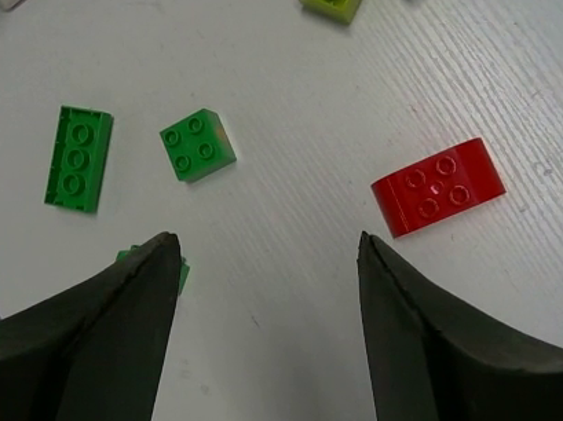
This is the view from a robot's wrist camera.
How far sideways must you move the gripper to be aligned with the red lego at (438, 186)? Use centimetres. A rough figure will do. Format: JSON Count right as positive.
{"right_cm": 8}
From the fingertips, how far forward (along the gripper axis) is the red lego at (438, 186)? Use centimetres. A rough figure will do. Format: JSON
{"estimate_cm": 9}
